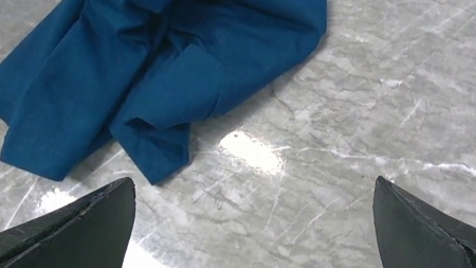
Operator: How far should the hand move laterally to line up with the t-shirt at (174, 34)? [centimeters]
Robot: For the fingers to line up with the t-shirt at (174, 34), the hand should shift 7.9 centimeters to the left.
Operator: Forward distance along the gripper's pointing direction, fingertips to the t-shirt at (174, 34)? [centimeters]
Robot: Along the gripper's pointing direction, the t-shirt at (174, 34) lies ahead of the fingertips by 22.6 centimeters.
